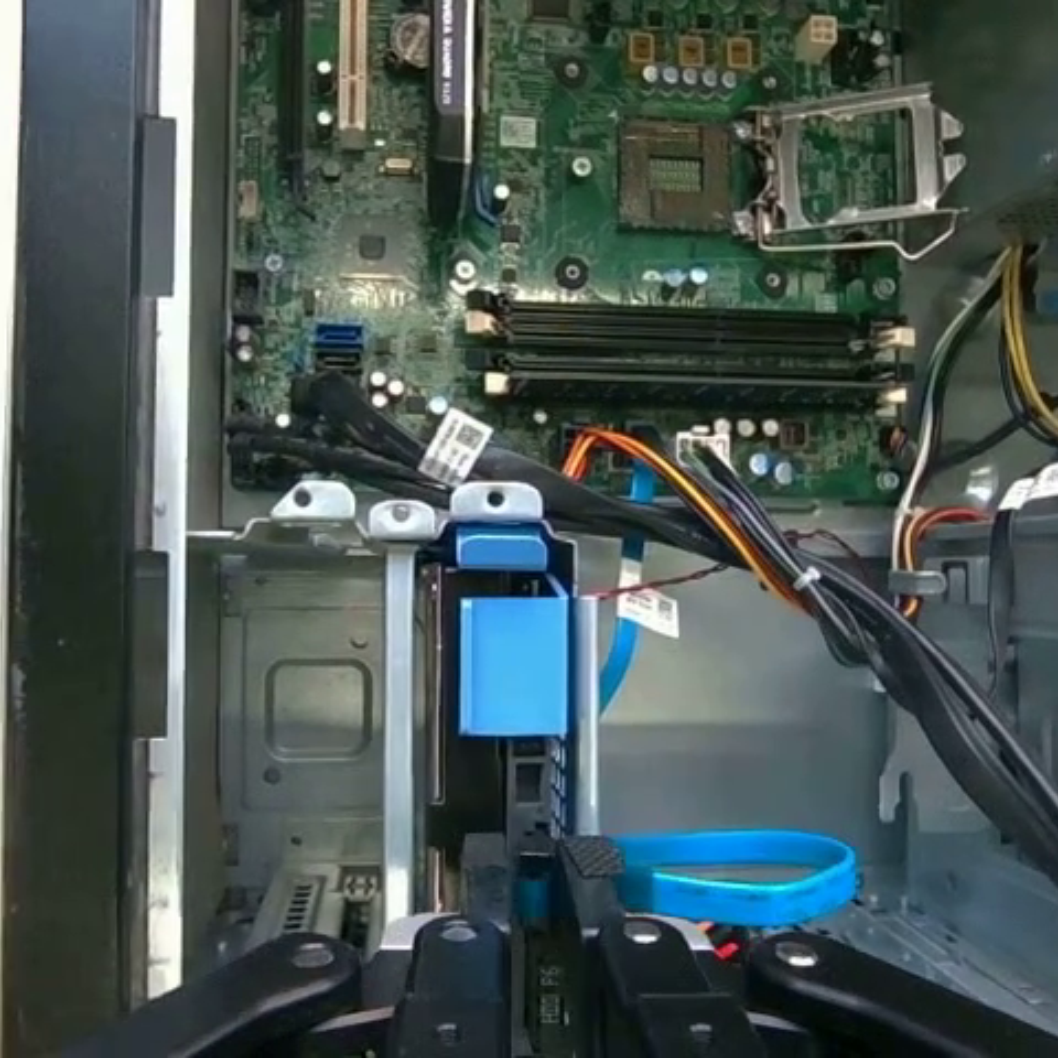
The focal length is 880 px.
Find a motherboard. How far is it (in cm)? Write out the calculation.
Position in the image: (492, 192)
Edge pixels: (232, 251), (893, 251)
Apparent size = 893 - 232 = 661 px
True size: about 24.1 cm
Depth = focal length * true size / apparent size = 880 * 24.1 / 661 = 32.1 cm
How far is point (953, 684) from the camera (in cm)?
23.9
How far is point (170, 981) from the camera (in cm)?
14.8
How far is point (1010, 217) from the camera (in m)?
0.294
